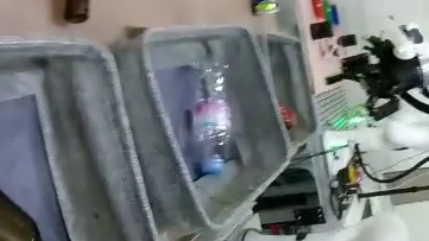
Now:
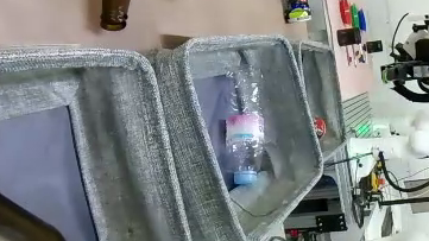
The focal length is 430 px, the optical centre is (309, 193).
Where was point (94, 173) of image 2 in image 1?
[60, 160]
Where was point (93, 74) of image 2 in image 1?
[56, 64]
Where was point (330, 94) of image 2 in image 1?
[301, 85]
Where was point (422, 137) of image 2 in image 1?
[397, 128]
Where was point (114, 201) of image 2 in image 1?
[79, 187]
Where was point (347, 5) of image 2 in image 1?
out of view
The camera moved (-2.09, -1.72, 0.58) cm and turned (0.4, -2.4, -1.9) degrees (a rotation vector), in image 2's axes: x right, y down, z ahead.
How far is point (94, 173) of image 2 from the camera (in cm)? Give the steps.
Match in image 1: (60, 160)
Lens distortion: too large to triangulate
Depth ≈ 35.1 cm
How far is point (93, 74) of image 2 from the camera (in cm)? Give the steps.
Match in image 1: (56, 64)
Lens distortion: too large to triangulate
Depth ≈ 32.9 cm
